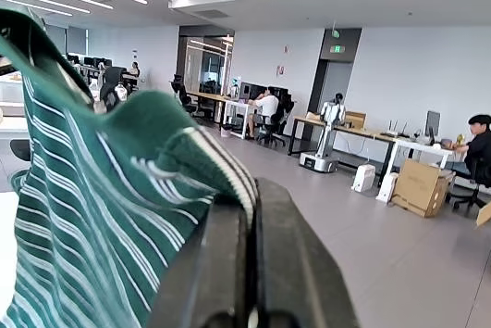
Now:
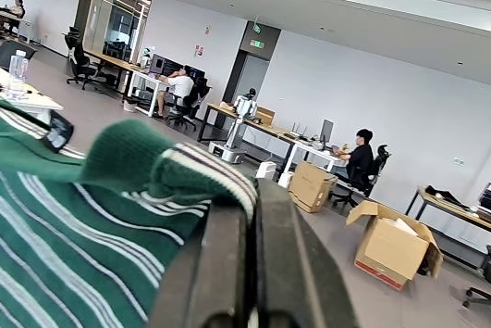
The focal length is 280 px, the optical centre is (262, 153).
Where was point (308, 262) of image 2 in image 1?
on the gripper
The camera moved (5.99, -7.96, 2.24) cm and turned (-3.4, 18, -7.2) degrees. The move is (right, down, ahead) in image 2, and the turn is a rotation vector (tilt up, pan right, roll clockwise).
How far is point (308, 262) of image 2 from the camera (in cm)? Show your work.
Match in image 1: it moves with the camera, so can't triangulate
Estimated depth ≈ 6.3 cm
